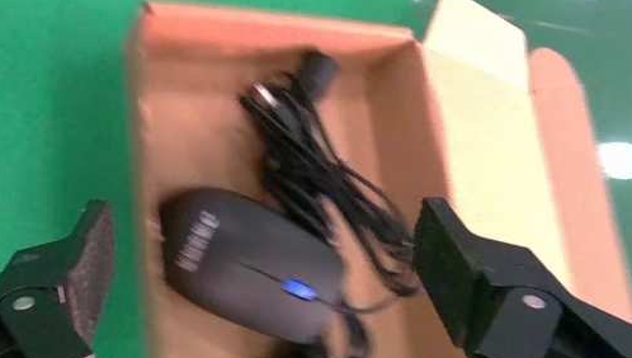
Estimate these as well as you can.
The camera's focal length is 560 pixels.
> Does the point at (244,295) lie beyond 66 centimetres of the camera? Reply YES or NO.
NO
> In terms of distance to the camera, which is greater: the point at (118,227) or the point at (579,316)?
point at (118,227)
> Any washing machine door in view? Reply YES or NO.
NO
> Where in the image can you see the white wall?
no white wall visible
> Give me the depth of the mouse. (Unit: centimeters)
28.4
